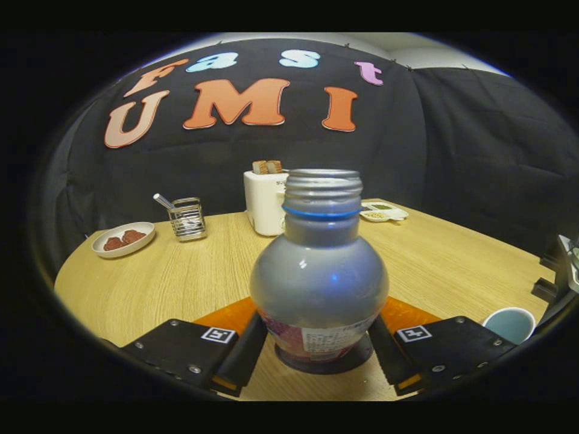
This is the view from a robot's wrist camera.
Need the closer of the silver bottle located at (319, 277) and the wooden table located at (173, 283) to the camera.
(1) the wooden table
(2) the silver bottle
2
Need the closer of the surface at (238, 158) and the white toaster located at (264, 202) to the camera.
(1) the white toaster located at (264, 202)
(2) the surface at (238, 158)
1
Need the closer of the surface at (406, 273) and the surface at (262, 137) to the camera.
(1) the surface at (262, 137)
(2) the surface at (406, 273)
2
